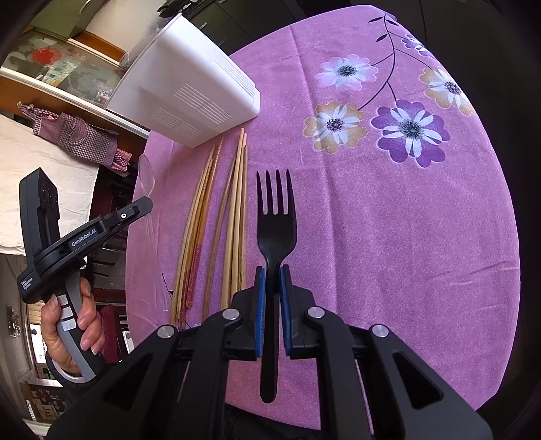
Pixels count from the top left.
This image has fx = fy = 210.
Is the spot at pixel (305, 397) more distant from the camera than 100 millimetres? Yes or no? yes
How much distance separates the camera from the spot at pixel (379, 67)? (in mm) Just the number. 158
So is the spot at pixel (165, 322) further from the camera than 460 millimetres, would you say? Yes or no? no
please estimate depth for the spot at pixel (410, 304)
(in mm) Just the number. 116
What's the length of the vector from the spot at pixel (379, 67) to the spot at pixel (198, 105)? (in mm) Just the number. 213
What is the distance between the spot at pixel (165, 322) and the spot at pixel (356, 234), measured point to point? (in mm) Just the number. 281
